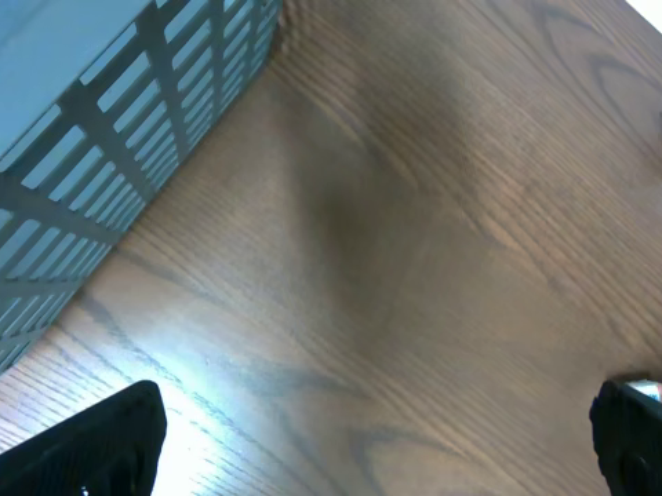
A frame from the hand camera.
How far to the left or right of where the gripper is pointing is the grey slatted basket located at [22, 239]? For the grey slatted basket: 145 mm left.
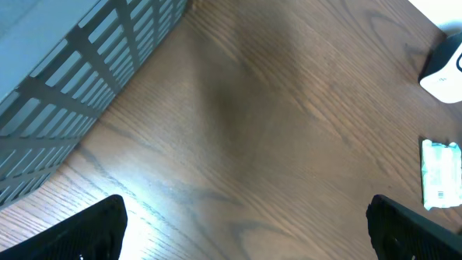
How far to the left or right of where the gripper is pointing is the grey slatted basket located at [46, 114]? For the grey slatted basket: 143 mm left.
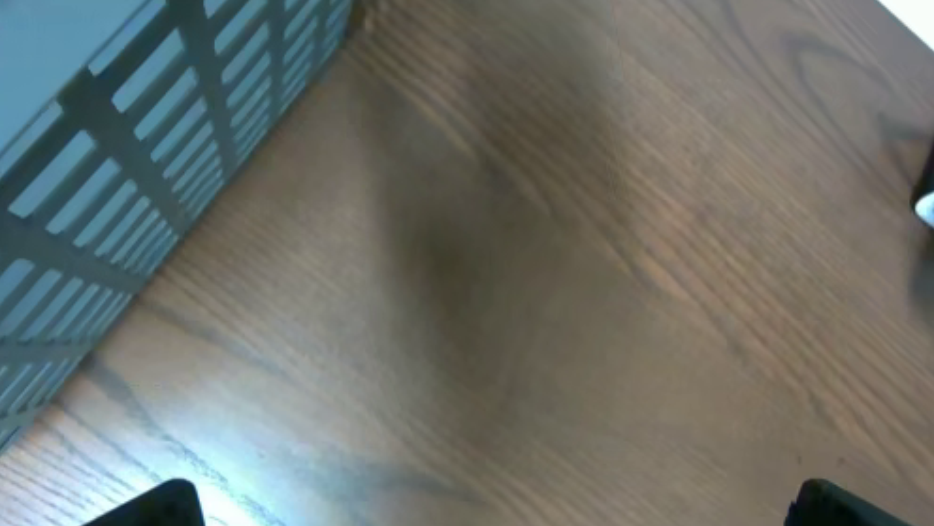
How far to the left or right of where the gripper is pointing is the grey slatted basket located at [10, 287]? For the grey slatted basket: 144 mm left.
